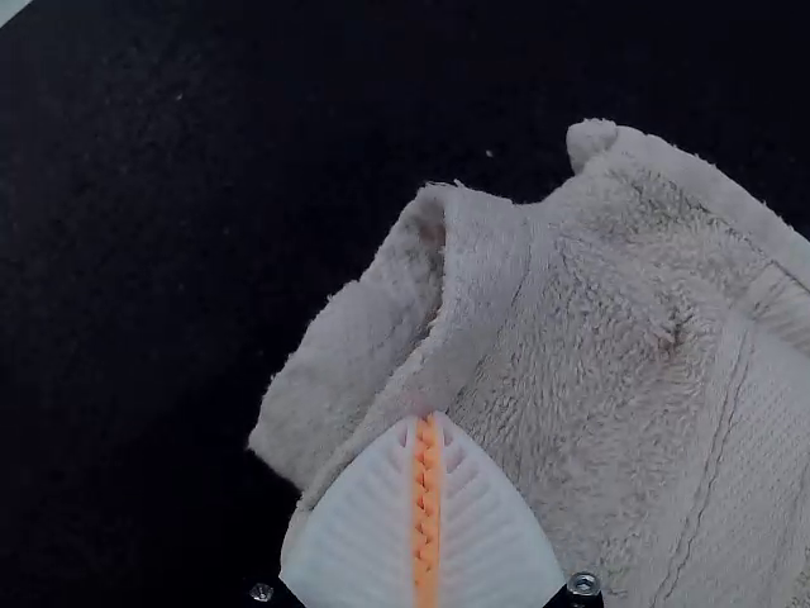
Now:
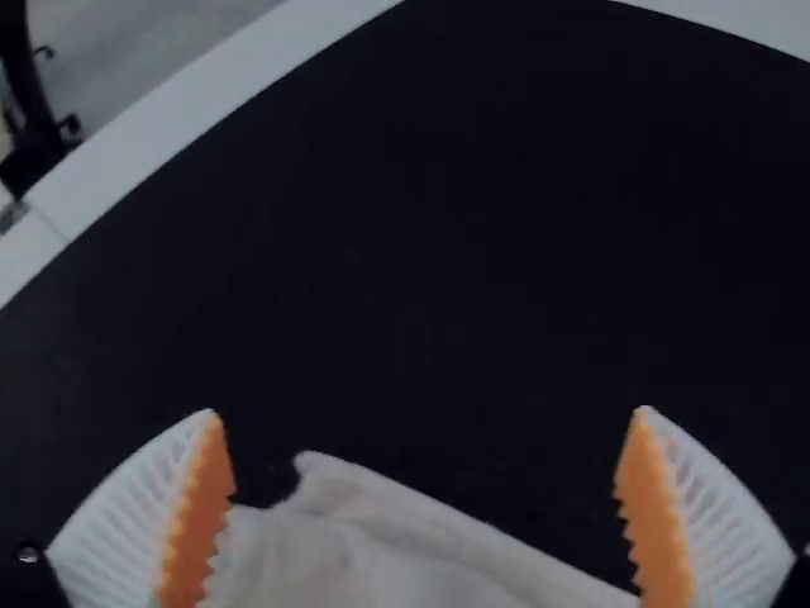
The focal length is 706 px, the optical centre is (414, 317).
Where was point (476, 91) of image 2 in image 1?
out of view
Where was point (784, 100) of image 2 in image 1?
out of view
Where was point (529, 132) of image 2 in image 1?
out of view
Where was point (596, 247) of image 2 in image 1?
out of view
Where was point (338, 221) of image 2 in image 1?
out of view
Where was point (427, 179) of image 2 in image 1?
out of view
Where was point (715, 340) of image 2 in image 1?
out of view
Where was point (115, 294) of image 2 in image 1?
out of view
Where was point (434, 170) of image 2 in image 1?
out of view
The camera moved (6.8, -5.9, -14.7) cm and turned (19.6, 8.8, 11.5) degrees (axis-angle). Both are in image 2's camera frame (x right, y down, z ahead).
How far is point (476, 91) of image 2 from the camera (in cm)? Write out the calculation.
Match in image 1: out of view, so can't triangulate
Depth by eye ~ 53.3 cm
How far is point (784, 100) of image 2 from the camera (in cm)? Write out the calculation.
Match in image 1: out of view, so can't triangulate
Depth by eye ~ 45.3 cm
